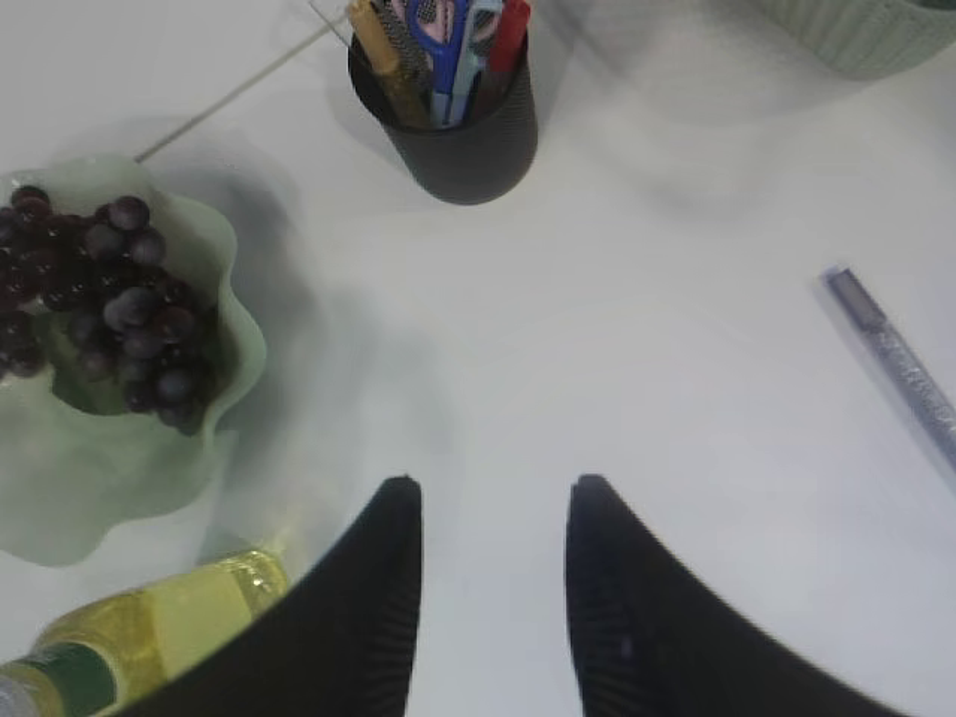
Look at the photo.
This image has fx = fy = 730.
The Euclidean distance from the gripper fingertips to the pen holder at [466, 142] is 25.4 cm.
